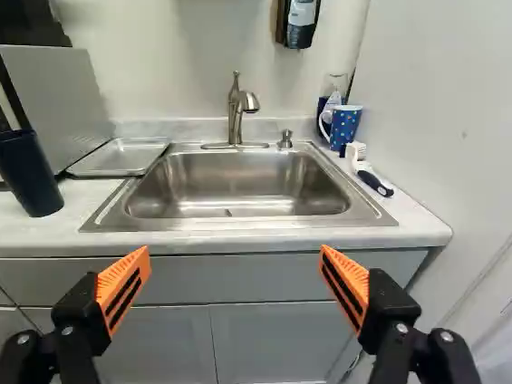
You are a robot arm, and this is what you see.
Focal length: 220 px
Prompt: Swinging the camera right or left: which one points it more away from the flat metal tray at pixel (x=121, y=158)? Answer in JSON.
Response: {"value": "right"}

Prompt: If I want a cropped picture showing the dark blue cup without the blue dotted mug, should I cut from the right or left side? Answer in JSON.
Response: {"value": "right"}

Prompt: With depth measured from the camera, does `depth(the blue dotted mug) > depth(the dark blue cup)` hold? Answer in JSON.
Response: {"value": "yes"}

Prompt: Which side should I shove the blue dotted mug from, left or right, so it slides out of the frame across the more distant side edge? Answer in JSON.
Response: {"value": "right"}

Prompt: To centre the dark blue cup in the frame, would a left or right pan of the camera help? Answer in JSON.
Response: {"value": "left"}

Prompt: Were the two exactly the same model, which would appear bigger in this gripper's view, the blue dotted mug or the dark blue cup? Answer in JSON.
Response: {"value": "the dark blue cup"}

